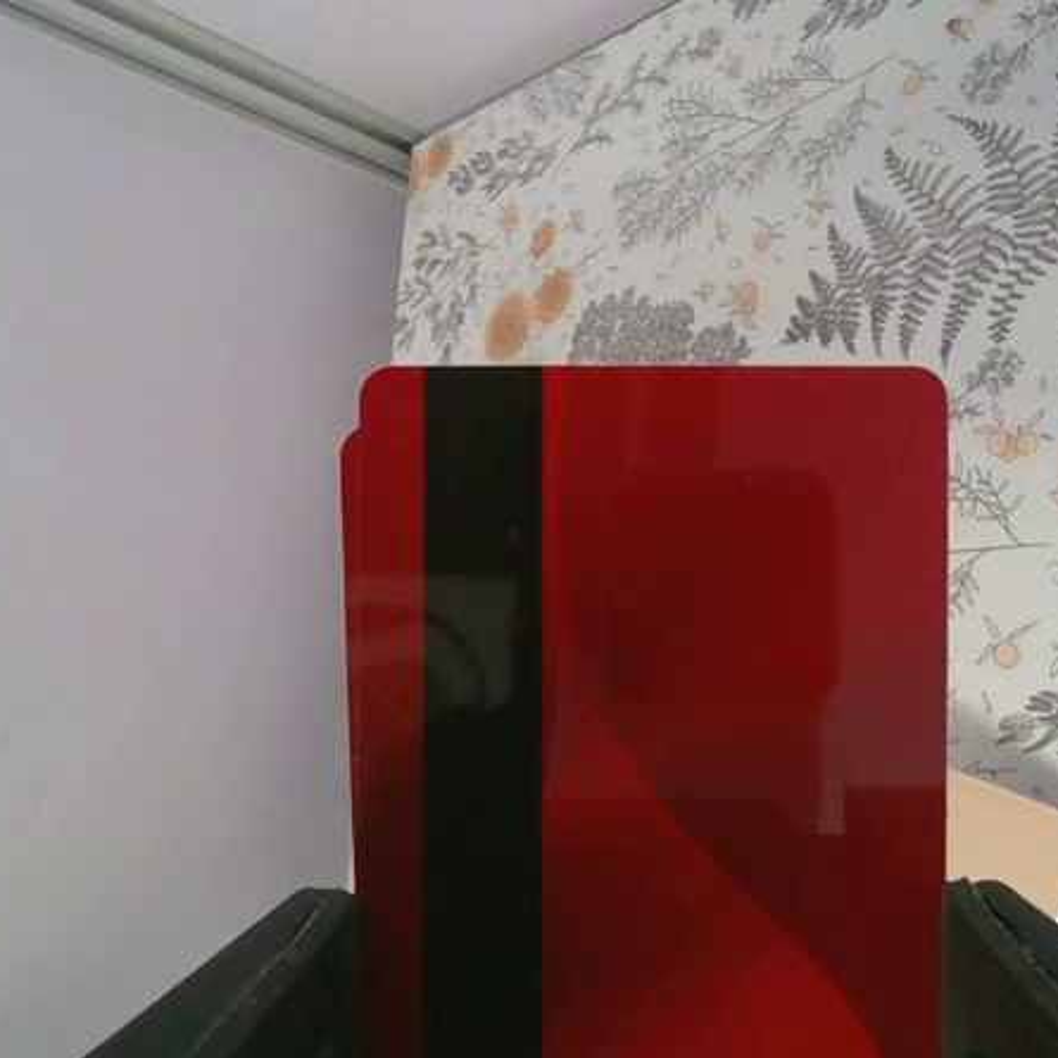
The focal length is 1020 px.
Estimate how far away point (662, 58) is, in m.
0.53
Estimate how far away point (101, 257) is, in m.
0.59
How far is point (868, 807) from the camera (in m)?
0.09
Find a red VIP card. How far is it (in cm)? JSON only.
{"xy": [647, 536], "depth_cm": 8.8}
